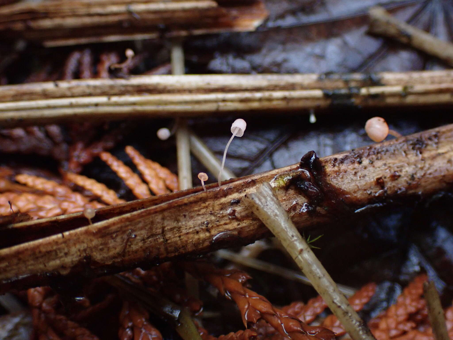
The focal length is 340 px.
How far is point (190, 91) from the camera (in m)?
0.07
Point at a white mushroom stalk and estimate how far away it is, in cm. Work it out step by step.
Pixel: (236, 132)
Edge pixels: (219, 185), (241, 119)
Size in the image = √((241 − 219)² + (185 − 119)²) = 70 px
True size ≈ 1.0 cm
Distance = focal length × true size ÷ size in the image = 340 × 1.0 ÷ 70 = 4.9 cm
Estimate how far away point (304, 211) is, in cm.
5.2
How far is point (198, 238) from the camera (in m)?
0.05
